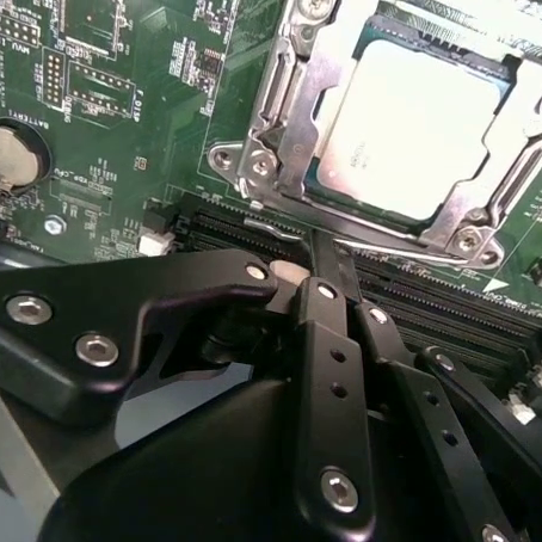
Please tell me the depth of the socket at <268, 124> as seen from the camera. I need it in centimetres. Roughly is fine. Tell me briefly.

The estimated depth of the socket at <268, 124> from the camera is 14 centimetres.

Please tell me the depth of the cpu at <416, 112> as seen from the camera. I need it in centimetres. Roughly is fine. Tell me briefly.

The estimated depth of the cpu at <416, 112> from the camera is 13 centimetres.

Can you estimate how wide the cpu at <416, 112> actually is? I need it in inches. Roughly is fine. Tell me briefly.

The breadth of the cpu at <416, 112> is about 2 inches.

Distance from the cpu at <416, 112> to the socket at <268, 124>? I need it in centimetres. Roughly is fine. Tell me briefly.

Measured in 3D, the distance from the socket at <268, 124> to the cpu at <416, 112> is 4 centimetres.

